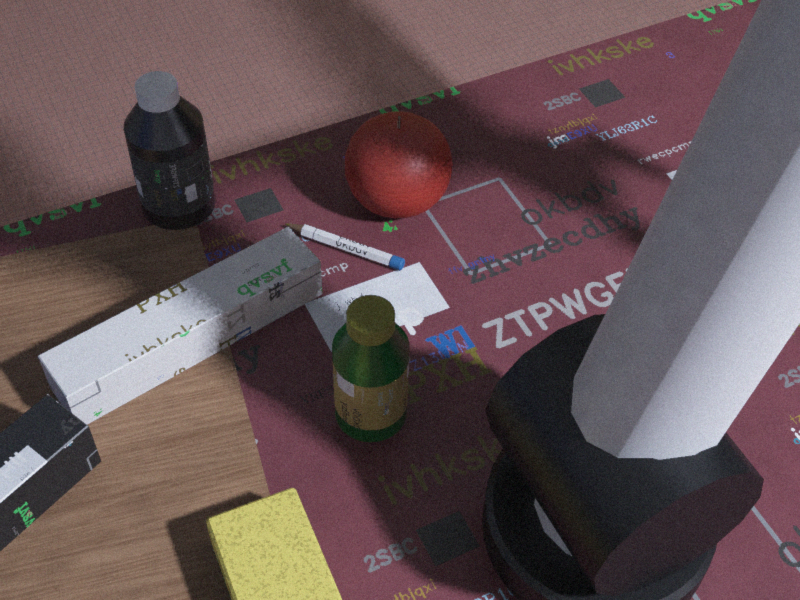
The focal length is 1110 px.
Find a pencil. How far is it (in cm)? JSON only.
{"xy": [349, 246], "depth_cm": 84.6}
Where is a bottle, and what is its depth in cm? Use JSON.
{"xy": [169, 154], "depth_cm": 80.3}
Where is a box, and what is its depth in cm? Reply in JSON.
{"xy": [182, 325], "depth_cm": 75.5}
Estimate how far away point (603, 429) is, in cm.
57.6
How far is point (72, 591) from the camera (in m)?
0.67
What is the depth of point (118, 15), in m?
2.05
